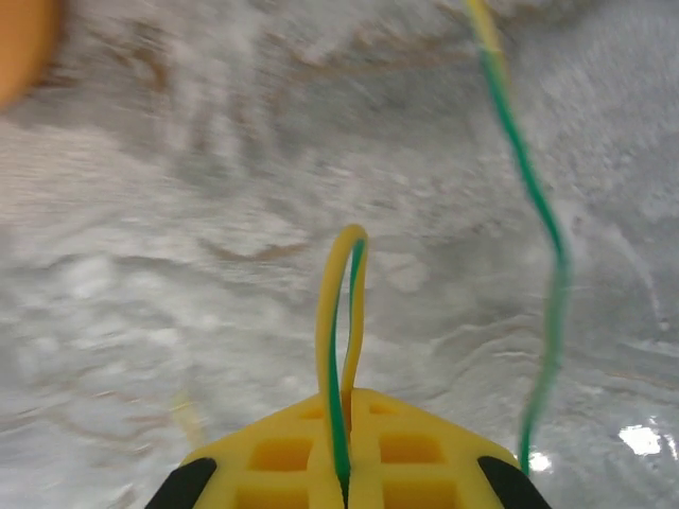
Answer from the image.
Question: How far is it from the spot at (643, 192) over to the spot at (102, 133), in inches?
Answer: 7.2in

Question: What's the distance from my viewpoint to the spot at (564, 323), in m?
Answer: Estimated at 0.116m.

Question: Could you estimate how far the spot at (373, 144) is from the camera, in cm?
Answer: The depth is 12.9cm.

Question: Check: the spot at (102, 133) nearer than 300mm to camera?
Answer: Yes

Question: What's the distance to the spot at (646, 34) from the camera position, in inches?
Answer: It's roughly 4.2in from the lens.

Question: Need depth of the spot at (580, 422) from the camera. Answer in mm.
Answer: I'd estimate 116mm.

